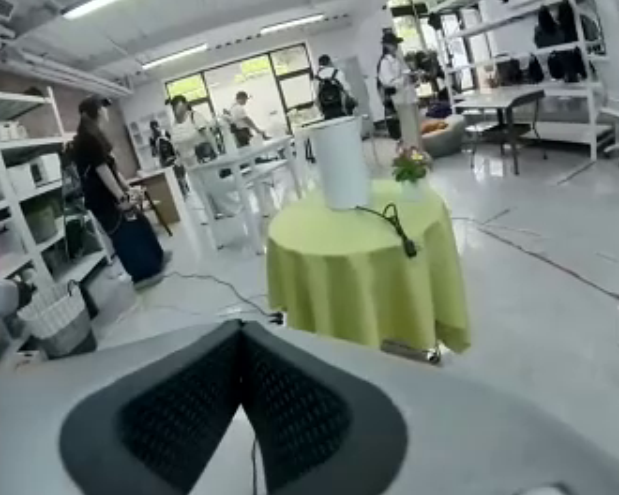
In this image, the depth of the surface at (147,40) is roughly 3.08 meters.
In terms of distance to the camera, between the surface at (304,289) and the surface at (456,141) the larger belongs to the surface at (456,141).
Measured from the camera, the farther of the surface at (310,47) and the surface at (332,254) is the surface at (310,47).
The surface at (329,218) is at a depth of 0.80 meters.
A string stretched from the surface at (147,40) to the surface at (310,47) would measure 2.96 meters.
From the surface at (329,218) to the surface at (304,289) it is 0.22 meters.
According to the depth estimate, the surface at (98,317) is 1.69 meters from the camera.
